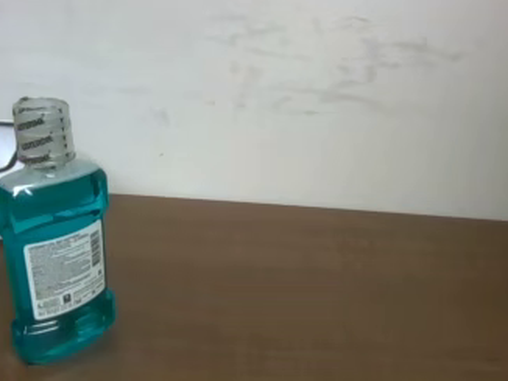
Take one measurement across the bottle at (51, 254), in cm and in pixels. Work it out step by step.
Physical span ≈ 17.2 cm
Endpoints: (42, 98), (58, 358)
Span in pixels = √((58 - 42)² + (358 - 98)²) = 260 px
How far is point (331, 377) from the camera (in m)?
0.361
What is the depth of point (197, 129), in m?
0.600
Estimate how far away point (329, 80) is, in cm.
56.9
